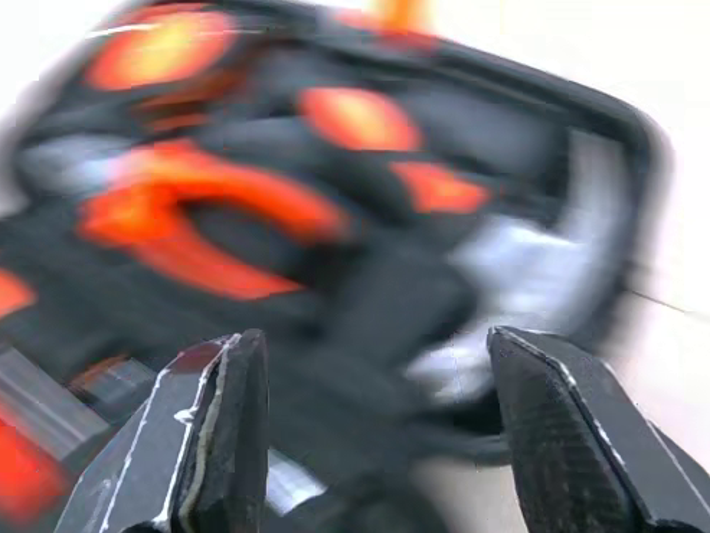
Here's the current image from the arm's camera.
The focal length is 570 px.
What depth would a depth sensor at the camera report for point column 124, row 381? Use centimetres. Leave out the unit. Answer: 17.0
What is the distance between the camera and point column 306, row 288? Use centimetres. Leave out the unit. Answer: 18.4
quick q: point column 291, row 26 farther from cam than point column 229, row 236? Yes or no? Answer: Yes.
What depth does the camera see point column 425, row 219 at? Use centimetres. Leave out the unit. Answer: 19.2
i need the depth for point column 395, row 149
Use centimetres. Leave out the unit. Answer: 20.4
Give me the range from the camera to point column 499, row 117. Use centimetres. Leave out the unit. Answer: 21.5
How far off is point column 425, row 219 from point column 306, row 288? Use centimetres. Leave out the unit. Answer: 4.6
